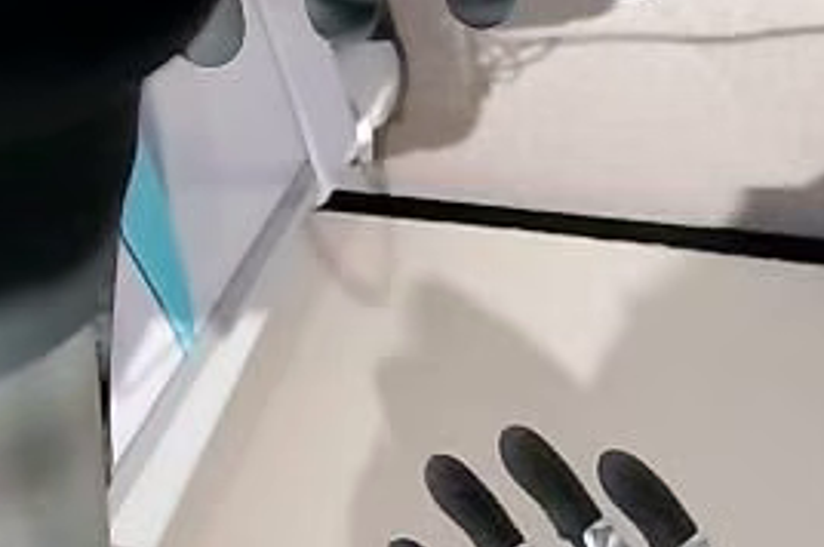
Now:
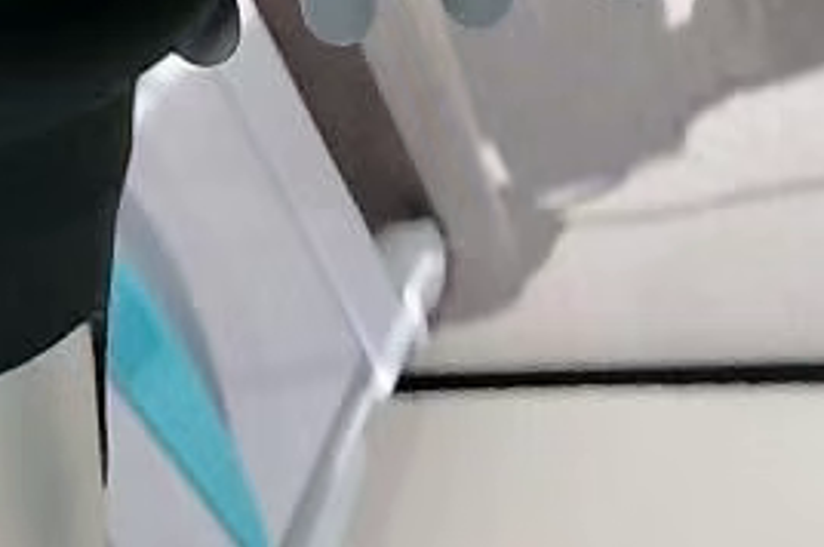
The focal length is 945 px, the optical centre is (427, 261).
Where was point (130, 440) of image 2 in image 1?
hidden
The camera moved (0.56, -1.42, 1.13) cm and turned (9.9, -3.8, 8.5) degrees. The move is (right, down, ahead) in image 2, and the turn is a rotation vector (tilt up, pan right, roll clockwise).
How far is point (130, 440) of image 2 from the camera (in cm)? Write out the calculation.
Same point in image 1: hidden, so can't triangulate
Depth by eye ≈ 50.9 cm
